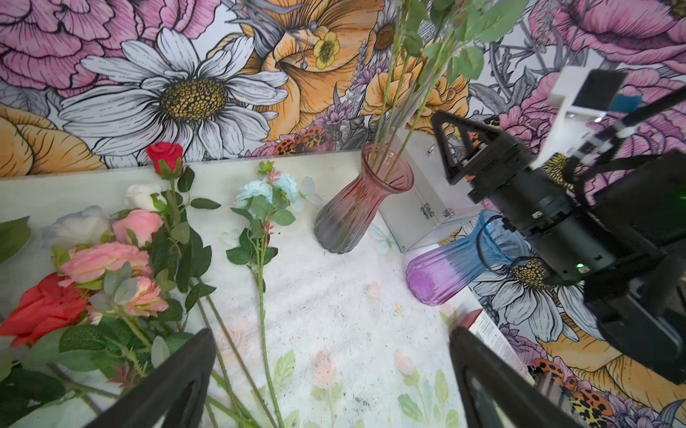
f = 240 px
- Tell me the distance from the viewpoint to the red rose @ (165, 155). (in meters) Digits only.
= 0.422
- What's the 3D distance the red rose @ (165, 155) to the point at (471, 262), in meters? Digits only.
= 0.578
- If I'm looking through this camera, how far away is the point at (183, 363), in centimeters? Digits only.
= 7.4
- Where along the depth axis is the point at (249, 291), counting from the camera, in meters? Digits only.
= 0.400
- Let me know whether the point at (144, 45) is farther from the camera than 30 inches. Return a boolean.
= false
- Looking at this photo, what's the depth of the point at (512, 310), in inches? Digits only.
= 25.1
